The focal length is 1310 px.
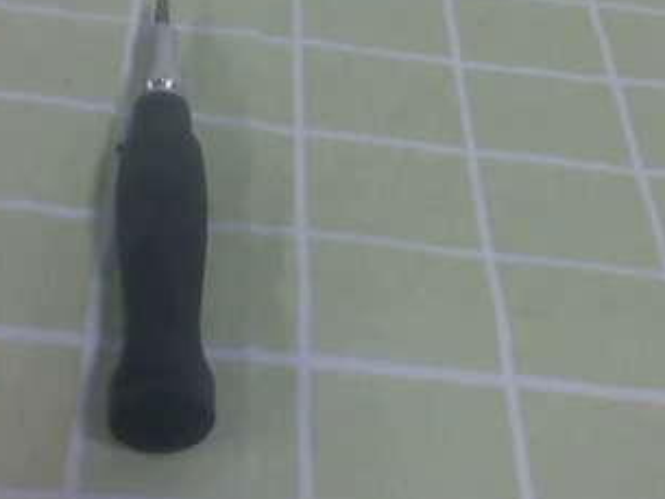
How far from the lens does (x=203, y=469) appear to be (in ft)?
0.90

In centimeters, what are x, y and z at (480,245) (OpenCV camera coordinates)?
(3.8, -0.1, 33.9)

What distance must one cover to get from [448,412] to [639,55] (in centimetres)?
16.8

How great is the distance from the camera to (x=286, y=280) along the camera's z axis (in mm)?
316

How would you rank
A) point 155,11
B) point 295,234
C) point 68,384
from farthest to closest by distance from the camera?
point 155,11 → point 295,234 → point 68,384

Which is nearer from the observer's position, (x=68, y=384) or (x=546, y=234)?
(x=68, y=384)

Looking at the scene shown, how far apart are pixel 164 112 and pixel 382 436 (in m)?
0.10

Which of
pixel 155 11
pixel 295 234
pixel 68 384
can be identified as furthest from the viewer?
pixel 155 11

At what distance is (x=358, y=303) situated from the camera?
31.5 centimetres

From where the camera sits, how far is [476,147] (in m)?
0.37

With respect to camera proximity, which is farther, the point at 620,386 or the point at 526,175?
the point at 526,175

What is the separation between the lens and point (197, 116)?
0.35 m

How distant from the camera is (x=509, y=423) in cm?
29.9

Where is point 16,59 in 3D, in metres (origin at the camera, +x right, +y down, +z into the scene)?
(-0.086, -0.052, 0.355)

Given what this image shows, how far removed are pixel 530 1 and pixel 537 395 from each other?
0.17 m

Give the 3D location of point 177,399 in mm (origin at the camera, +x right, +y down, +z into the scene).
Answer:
(-32, 31, 272)

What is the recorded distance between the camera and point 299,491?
27.5 centimetres

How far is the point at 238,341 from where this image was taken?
300 millimetres

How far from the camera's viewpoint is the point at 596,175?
36.8 centimetres

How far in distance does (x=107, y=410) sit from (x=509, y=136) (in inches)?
5.96

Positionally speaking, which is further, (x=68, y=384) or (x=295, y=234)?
(x=295, y=234)

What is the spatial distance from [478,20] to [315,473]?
185 mm

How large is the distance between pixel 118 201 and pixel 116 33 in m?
0.08
